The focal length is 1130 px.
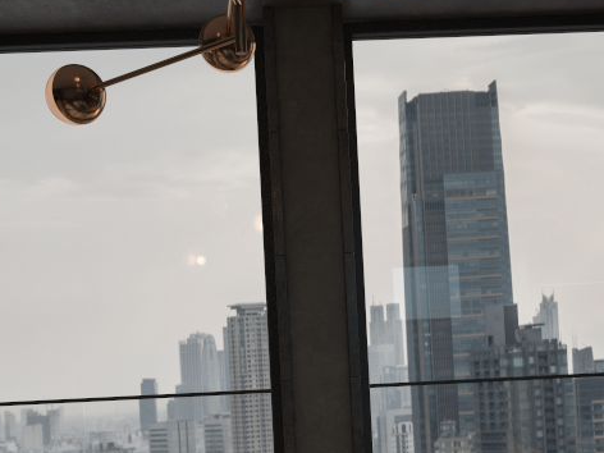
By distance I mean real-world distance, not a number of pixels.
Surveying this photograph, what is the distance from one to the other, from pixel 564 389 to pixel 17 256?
113 inches

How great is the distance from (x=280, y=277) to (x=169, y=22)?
1.41 metres

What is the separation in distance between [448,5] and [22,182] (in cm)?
230

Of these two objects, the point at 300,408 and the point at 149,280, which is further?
the point at 149,280

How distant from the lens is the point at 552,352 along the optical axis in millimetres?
5714

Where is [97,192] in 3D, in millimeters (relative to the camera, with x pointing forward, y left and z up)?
(5838, 1027, 161)

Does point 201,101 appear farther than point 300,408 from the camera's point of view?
Yes

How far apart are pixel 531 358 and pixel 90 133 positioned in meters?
2.51

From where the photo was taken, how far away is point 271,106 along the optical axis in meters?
5.60

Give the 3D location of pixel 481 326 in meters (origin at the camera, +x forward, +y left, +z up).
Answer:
(5.74, -0.92, -0.51)

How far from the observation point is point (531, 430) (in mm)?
5654

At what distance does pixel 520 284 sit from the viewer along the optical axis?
5.77 meters

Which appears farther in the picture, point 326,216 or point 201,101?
point 201,101

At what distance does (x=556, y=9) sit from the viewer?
588cm

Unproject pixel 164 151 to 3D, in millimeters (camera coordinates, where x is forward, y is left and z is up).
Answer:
(5870, 693, 367)

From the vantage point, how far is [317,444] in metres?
5.38

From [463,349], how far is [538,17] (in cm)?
174

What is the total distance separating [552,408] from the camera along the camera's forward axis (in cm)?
567

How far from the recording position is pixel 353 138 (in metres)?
5.84

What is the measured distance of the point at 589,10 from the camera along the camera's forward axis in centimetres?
592

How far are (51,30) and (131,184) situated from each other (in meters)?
0.85
